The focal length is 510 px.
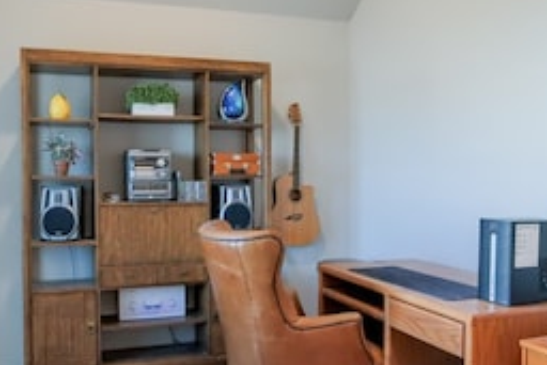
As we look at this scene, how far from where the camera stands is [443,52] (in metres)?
2.94

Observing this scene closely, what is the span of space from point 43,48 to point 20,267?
1380 millimetres

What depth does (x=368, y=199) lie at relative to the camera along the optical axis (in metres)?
3.64

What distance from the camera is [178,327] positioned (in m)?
3.48

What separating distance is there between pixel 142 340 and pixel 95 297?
2.07 feet

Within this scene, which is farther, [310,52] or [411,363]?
[310,52]

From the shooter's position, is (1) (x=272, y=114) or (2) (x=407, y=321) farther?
(1) (x=272, y=114)

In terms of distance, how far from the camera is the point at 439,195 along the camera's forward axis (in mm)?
2978

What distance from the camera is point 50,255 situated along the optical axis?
10.2ft

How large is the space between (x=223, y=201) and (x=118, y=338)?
115 cm

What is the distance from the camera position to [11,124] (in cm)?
303

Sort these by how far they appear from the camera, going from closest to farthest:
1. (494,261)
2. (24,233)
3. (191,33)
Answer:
(494,261) → (24,233) → (191,33)

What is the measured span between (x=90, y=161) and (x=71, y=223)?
1.51 ft

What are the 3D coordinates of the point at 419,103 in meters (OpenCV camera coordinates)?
(0.86, -0.48, 3.13)

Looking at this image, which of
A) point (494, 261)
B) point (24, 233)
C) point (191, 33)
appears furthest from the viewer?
point (191, 33)

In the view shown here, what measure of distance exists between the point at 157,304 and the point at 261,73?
1.61 m

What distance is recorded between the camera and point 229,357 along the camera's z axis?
2.35 meters

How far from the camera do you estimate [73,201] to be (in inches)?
114

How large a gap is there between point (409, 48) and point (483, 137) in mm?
851

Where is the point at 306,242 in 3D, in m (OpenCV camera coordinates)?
(0.20, 0.41, 3.54)

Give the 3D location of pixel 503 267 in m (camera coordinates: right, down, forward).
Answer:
(0.82, 0.31, 1.94)

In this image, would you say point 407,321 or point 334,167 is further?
point 334,167

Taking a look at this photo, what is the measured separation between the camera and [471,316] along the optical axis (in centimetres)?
180
